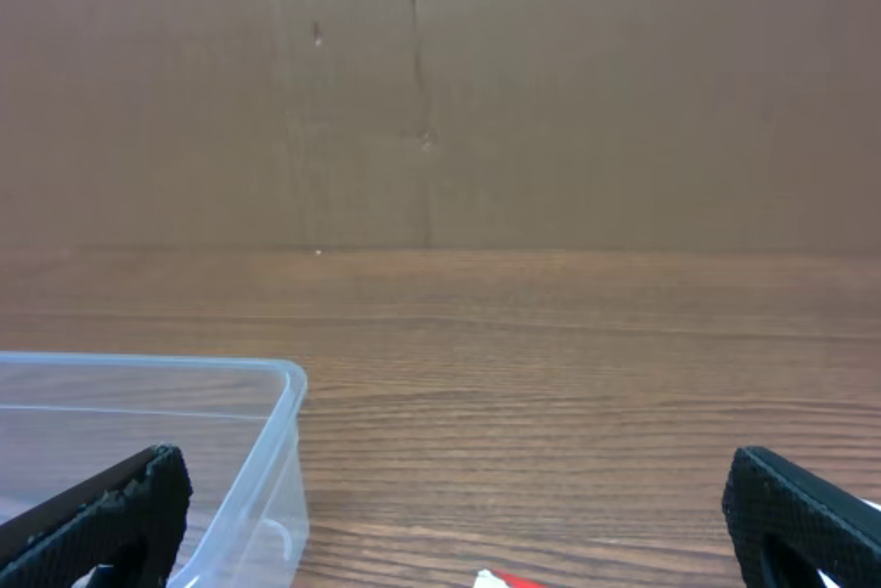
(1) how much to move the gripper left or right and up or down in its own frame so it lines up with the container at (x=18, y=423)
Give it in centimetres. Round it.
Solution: 24 cm left, then 14 cm down
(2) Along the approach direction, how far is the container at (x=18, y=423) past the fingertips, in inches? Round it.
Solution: 7 in
